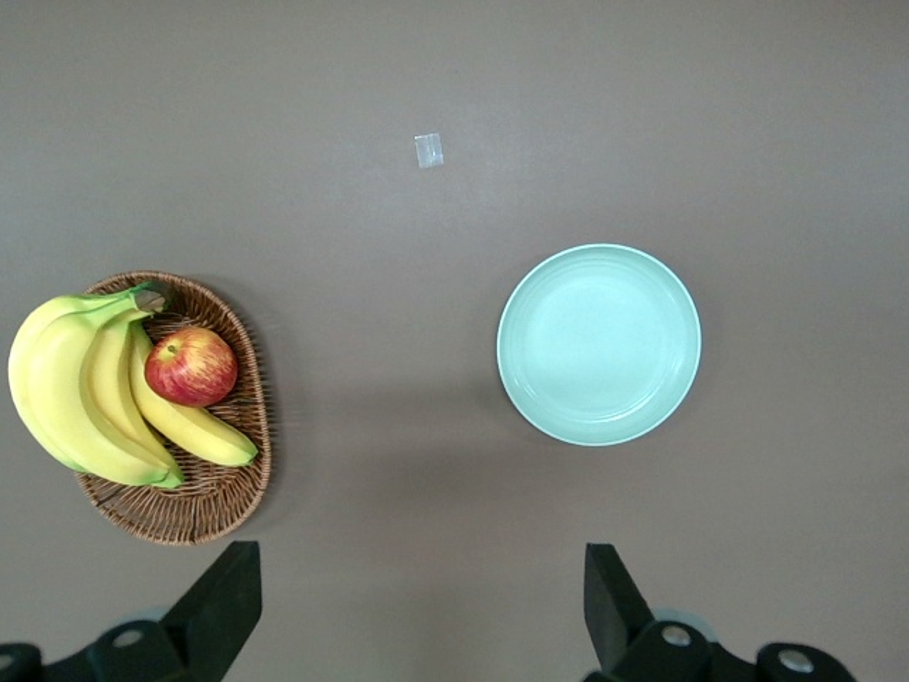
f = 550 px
### Quick one: fingertip distance to the pale mint-green plate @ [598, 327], in cm?
Around 42.0 cm.

### How far forward, along the gripper's axis, is the small pale scrap from the tips of the jaws, in cm?
Around 38.6 cm.

### Looking at the wrist camera feed, what's the up/down separation between the small pale scrap and the gripper's pointing line, in cm?
22.6 cm up.

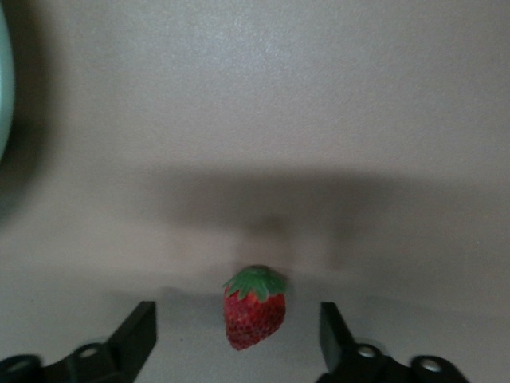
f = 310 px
### Quick one: fingertip distance to the red strawberry, in cm?
Around 2.8 cm.

### Looking at the wrist camera feed, what's the up/down separation between the pale mint-green plate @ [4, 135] and the gripper's pointing line, in cm?
9.0 cm up.

